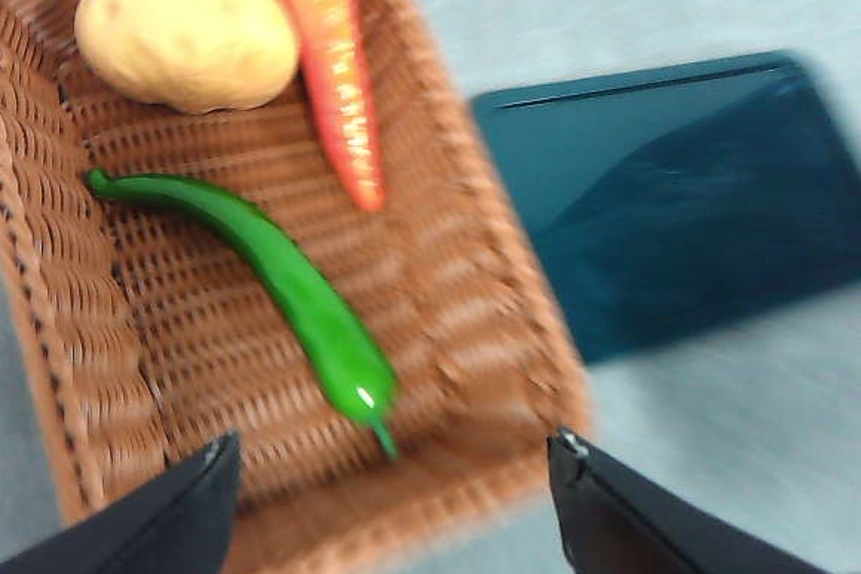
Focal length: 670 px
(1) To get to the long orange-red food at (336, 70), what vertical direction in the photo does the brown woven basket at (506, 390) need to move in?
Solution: up
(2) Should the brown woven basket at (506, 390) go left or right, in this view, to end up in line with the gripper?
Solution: left
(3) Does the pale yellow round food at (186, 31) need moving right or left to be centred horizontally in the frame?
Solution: right
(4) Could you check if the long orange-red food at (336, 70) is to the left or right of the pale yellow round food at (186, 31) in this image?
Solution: right
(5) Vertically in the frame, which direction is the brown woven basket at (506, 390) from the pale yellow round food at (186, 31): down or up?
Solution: down
